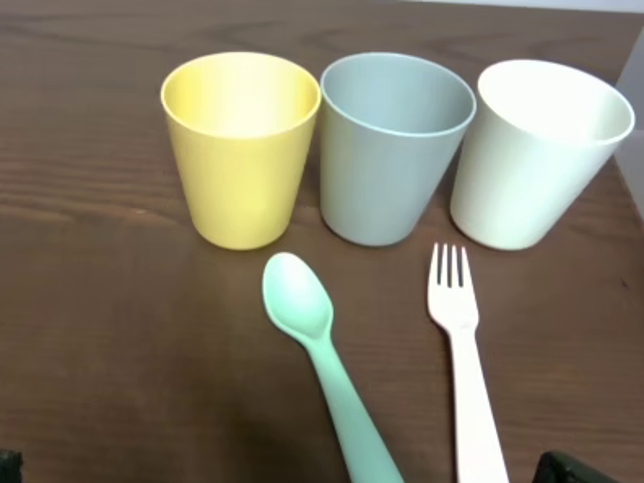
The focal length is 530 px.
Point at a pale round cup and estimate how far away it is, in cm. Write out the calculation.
Pixel: (529, 187)
Edge pixels: (521, 248), (565, 66)
Size in the image = √((565 − 521)² + (248 − 66)²) = 187 px
Actual size ≈ 9.9 cm
Depth = focal length × actual size / size in the image = 530 × 9.9 / 187 = 28.1 cm
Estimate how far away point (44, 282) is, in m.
0.28
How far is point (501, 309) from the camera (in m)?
0.28
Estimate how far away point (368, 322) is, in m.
0.27
